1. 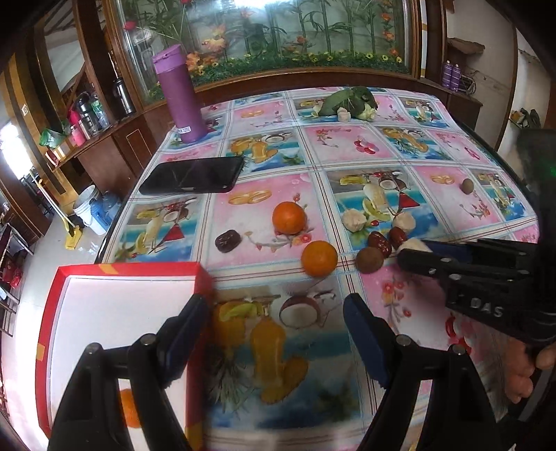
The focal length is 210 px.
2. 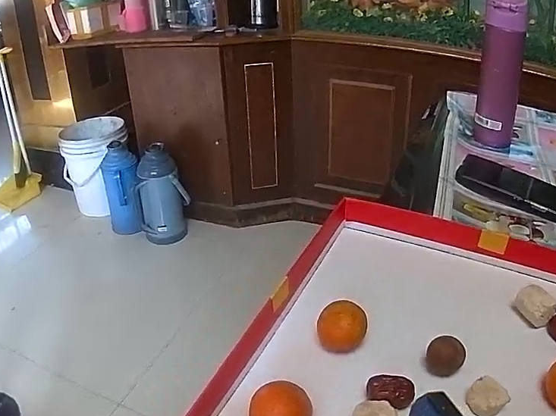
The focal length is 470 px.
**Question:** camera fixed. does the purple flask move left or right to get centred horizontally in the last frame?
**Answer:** Left.

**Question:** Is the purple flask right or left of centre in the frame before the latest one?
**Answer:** Left.

